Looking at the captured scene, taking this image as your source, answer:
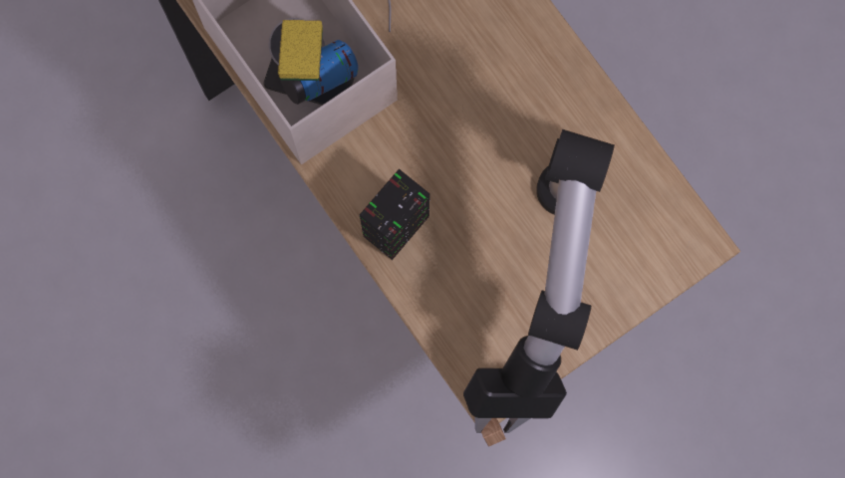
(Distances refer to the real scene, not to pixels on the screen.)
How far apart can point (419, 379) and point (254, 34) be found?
42.58 inches

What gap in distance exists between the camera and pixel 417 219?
7.905 feet

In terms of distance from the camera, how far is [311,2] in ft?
8.46

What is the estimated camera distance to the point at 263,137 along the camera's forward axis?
11.393 feet

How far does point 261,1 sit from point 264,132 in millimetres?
915

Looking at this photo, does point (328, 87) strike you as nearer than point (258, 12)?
Yes

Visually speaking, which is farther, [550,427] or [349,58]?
[550,427]

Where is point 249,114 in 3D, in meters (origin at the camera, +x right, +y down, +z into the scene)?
(-0.407, -0.295, 3.484)

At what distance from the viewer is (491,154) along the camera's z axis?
2530 mm

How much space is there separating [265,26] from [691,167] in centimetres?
128.4

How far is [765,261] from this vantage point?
3.42 metres

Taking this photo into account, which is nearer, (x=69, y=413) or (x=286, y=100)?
(x=286, y=100)

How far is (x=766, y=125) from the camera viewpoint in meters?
3.48

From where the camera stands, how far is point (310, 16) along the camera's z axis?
2.57m

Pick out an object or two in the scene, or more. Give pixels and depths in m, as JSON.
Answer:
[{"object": "box", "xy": [395, 214], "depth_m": 2.327}, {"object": "sponge", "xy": [300, 50], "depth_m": 2.374}]

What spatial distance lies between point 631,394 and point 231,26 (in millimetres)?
1339

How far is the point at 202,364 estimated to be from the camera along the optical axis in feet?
11.05

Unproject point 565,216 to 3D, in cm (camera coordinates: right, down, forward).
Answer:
(19.9, -3.1, 206.0)
